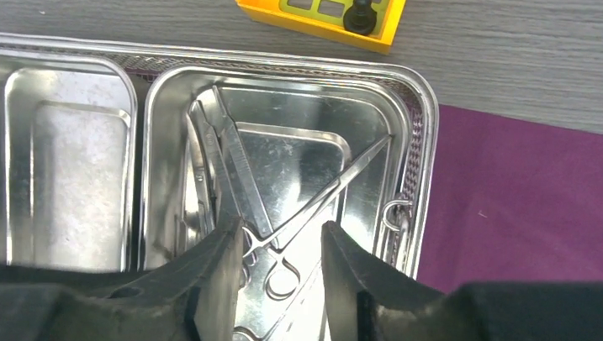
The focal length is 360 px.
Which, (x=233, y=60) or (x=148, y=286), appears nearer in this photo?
(x=148, y=286)

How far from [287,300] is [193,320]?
210mm

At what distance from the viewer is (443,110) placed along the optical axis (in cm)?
24.1

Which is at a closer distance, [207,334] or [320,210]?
[207,334]

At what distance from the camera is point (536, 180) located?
0.771 ft

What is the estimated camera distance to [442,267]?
251mm

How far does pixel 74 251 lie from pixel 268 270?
16.9 cm

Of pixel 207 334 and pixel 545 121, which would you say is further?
pixel 545 121

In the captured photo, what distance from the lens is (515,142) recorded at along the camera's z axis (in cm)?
23.5

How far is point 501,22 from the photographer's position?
0.231 meters

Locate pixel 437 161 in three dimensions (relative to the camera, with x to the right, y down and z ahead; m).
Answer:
(0.090, -0.006, 0.244)

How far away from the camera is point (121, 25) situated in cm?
27.3

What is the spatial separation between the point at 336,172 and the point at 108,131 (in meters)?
0.179

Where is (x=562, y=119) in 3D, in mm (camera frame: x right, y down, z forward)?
(161, -31, 231)

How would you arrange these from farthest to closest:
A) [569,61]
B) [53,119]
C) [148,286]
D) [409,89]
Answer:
[53,119] > [569,61] > [409,89] > [148,286]

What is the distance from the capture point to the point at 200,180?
268 mm

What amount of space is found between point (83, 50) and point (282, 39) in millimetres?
125

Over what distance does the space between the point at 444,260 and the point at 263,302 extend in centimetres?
13.5

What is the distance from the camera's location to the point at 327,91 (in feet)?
0.807

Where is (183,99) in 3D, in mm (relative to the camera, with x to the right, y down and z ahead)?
(-83, -50, 255)

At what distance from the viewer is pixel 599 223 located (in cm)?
23.1

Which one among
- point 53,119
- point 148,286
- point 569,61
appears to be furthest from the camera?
point 53,119

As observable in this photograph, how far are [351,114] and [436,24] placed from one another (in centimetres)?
7.7
